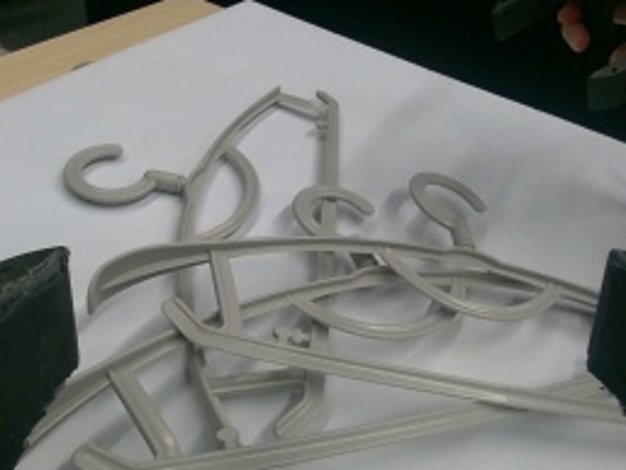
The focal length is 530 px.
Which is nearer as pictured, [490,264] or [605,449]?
[605,449]

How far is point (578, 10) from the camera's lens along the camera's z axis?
0.353 m

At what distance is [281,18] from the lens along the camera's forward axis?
65.3cm

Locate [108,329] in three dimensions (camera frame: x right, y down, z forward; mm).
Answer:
(-112, 52, 283)

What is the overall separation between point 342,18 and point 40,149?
0.835 m

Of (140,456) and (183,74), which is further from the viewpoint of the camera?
(183,74)

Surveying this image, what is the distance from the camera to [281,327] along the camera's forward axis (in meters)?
0.306

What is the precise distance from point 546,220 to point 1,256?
40.3cm

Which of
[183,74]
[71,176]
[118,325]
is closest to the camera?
[118,325]

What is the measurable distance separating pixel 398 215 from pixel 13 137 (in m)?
0.299

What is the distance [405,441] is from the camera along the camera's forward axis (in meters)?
0.272

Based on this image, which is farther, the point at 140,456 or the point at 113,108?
the point at 113,108

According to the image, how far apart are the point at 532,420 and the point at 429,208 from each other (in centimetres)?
17.5

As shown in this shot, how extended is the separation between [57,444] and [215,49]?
1.431 feet

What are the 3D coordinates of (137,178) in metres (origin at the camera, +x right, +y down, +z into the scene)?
(-0.129, -0.041, 0.380)

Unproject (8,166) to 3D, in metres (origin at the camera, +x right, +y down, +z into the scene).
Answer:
(-0.216, -0.048, 0.362)

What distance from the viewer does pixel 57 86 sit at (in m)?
0.448

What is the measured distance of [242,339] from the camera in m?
0.261

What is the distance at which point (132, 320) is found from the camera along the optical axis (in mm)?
291

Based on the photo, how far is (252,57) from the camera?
1.839 feet

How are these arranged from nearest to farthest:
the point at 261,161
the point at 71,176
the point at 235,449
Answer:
the point at 235,449, the point at 71,176, the point at 261,161

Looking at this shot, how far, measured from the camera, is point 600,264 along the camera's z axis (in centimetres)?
41.5

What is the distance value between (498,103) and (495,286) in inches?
11.49
